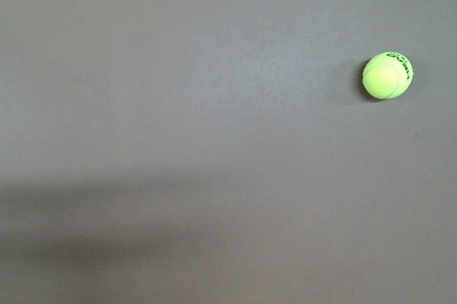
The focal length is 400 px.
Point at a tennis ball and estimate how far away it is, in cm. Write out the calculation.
Position in the image: (389, 69)
Edge pixels: (387, 52), (387, 99)
Span in the image = 99 - 52 = 47 px
Physical span: about 6.6 cm
Distance from the camera = focal length * physical span / span in the image = 400 * 6.6 / 47 = 56.2 cm
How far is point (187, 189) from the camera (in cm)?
65.2
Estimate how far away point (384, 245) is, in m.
0.658
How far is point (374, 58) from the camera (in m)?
0.579
